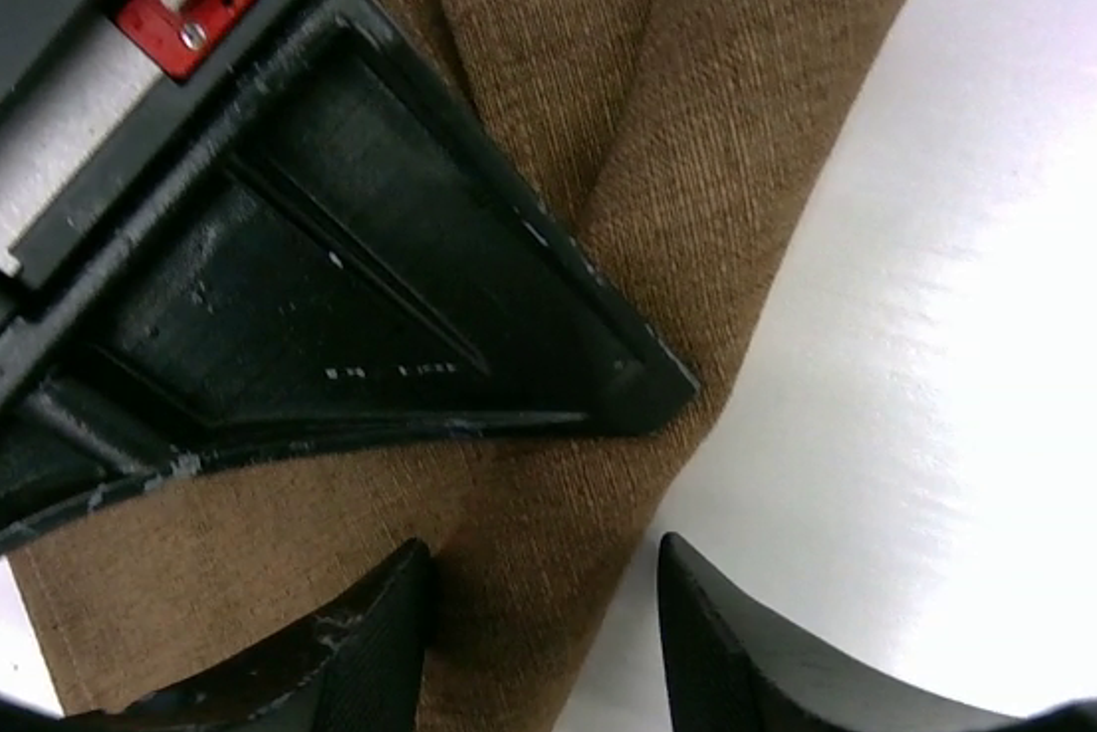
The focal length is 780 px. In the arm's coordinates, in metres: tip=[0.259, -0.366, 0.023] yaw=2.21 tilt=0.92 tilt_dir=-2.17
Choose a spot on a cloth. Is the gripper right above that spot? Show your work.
Cloth: at (669, 110)
Where the gripper would land: (537, 552)
Offset right in the image ≈ 0.027 m
Offset up in the image ≈ 0.078 m
Image right, in the arm's axes = (cos(yaw), sin(yaw)) = (cos(2.21), sin(2.21)) = (-0.597, 0.803)
Image up, in the arm's axes = (-sin(yaw), cos(yaw)) = (-0.803, -0.597)
Move = offset right × image right + offset up × image up = 0.027 × (-0.597, 0.803) + 0.078 × (-0.803, -0.597) = (-0.079, -0.025) m
Goal = tip + move = (0.259, -0.366) + (-0.079, -0.025) = (0.180, -0.391) m
Length of the move = √((-0.079)² + (-0.025)²) = 0.083 m
Lined up (within 0.02 m)? 0.083 ≥ 0.02, so no
